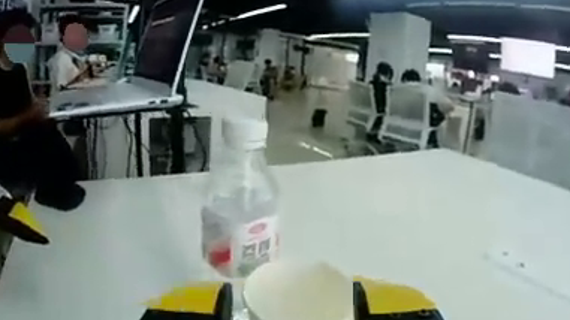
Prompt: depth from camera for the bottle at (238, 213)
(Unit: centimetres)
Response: Along the camera's viewing axis, the bottle at (238, 213) is 21.1 centimetres out.

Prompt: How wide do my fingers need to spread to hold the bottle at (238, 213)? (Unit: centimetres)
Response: The width across the bottle at (238, 213) works out to 5.1 centimetres.

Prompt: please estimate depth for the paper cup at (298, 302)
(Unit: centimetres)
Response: The camera is separated from the paper cup at (298, 302) by 17.3 centimetres.

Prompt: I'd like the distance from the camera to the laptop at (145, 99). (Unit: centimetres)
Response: The laptop at (145, 99) appears at a camera distance of 54.8 centimetres.

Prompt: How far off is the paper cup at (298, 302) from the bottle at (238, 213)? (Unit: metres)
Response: Between the bottle at (238, 213) and the paper cup at (298, 302), the distance is 0.073 metres.

